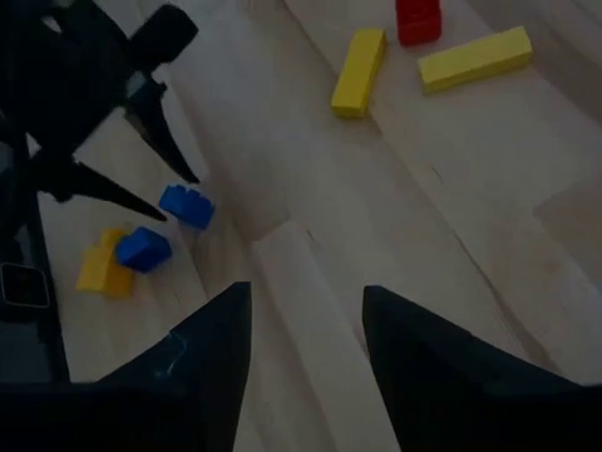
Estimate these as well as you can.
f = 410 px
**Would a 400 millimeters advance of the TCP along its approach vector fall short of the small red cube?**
No

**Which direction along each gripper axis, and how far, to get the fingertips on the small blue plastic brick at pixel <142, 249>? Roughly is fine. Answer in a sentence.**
The TCP reaches the small blue plastic brick at pixel <142, 249> after a tool-frame translation of 118 millimeters left, 76 millimeters down and 205 millimeters forward.

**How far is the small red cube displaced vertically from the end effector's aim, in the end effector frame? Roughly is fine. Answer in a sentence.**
The up/down offset of the small red cube from the tool axis, in the tool frame, is 96 millimeters up.

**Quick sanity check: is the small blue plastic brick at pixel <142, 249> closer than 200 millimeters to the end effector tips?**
No

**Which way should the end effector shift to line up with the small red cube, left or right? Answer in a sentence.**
To reach the small red cube, the hand has to go right.

